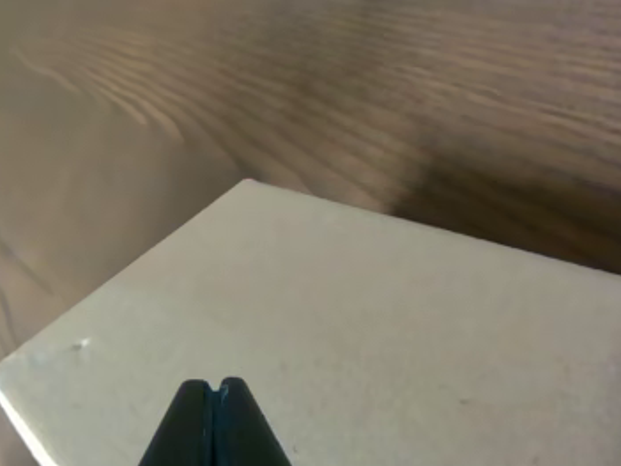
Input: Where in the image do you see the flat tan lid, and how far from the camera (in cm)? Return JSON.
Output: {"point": [446, 360], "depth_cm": 17.3}
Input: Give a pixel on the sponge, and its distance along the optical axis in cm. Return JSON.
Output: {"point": null, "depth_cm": null}
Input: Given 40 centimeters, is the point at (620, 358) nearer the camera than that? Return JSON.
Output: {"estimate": true}
